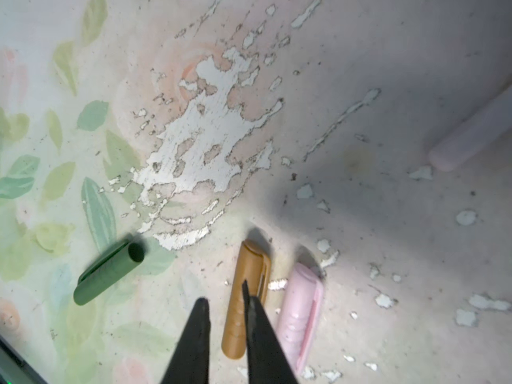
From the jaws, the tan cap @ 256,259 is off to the right as seen in the photo.
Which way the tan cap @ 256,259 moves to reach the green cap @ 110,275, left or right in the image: left.
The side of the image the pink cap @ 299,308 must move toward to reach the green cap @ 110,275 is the left.
